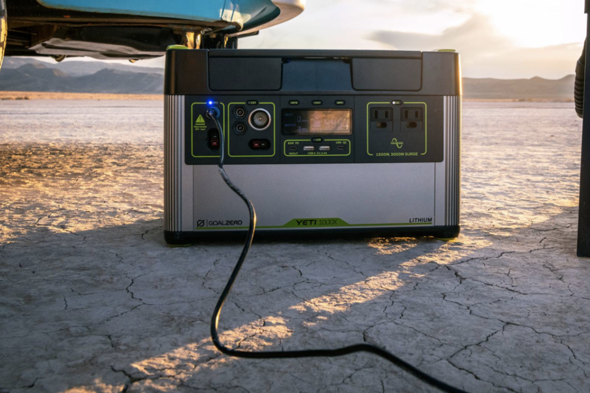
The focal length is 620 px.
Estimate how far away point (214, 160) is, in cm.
78.5
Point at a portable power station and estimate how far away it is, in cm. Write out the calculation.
Location: (311, 143)
Endpoints: (164, 143), (458, 143)
Apparent size = 458 - 164 = 294 px
Physical size ≈ 38.5 cm
Depth = focal length × physical size / apparent size = 620 × 38.5 / 294 = 81.2 cm
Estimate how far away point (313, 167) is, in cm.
80.4
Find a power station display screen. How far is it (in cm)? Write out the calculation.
Location: (318, 122)
Endpoints: (283, 122), (352, 122)
Apparent size = 352 - 283 = 69 px
Physical size ≈ 9.1 cm
Depth = focal length × physical size / apparent size = 620 × 9.1 / 69 = 81.8 cm
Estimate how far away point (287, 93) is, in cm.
80.6
